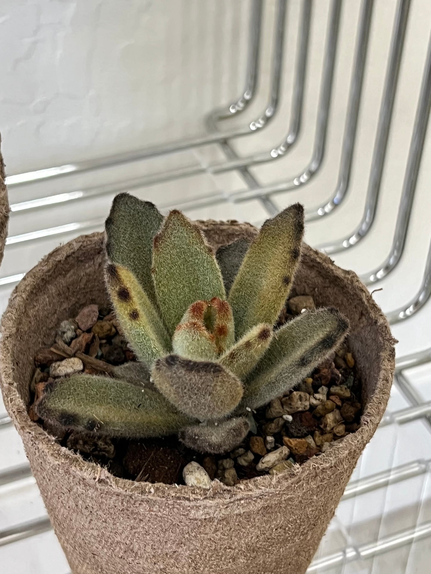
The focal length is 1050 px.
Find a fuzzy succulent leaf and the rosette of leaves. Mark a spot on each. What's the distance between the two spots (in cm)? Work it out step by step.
Fuzzy succulent leaf: at (109, 407), depth ≈ 19.7 cm
Rosette of leaves: at (195, 331), depth ≈ 19.1 cm
Offset in the image plane ≈ 2.2 cm
Depth offset = 19.7 − 19.1 = 0.6 cm
Distance = √(offset in the image plane² + depth offset²) = √(2.2² + 0.6²) = 2.3 cm
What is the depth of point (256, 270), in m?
0.211
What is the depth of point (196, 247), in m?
0.211
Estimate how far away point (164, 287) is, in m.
0.210
